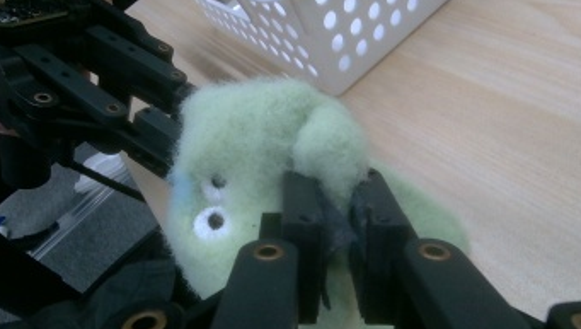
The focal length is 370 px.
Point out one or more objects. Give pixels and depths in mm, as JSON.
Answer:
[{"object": "plush toy", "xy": [275, 144], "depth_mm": 91}]

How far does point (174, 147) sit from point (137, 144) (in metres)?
0.015

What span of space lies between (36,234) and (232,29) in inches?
54.90

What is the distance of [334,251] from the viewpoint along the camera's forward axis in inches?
3.40

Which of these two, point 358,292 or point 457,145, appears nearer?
point 358,292

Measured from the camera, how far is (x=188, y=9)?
410 mm

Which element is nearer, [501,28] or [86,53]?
[86,53]

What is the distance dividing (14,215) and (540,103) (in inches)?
70.60

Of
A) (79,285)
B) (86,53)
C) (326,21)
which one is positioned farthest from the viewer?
(79,285)

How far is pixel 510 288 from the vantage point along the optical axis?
0.473ft

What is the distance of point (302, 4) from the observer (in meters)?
0.184

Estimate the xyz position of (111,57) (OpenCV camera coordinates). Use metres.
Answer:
(-0.084, -0.050, 0.174)

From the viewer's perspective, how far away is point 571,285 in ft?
0.449

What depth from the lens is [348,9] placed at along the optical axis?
0.203m

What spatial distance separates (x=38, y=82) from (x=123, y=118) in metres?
0.033

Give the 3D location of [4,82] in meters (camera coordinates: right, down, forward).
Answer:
(-0.103, -0.029, 0.133)

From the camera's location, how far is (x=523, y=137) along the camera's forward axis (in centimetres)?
17.7

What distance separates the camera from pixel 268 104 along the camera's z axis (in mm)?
91
